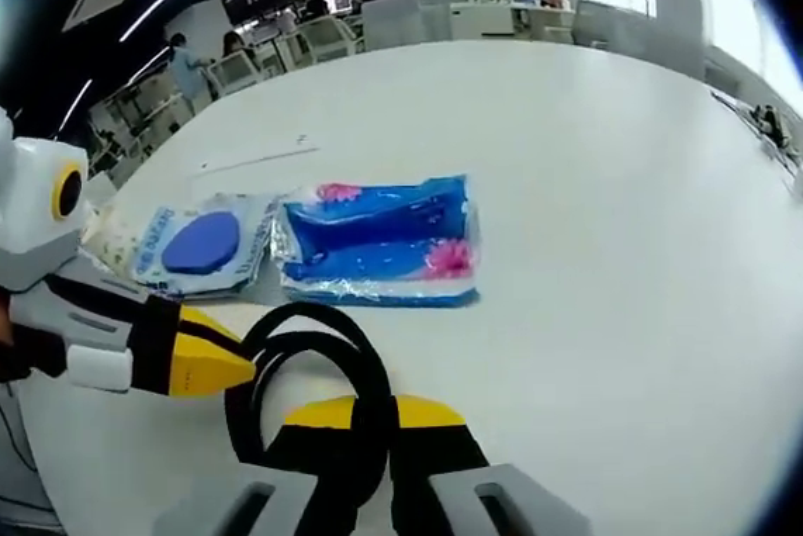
check: width of the blue wrapped packet at (374, 238) < 7.1 inches?
Answer: Yes
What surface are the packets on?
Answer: They are on a large white table in what looks like an office.
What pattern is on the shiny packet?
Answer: It has pink flowers on a blue background.
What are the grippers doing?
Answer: Handling a coiled black cable
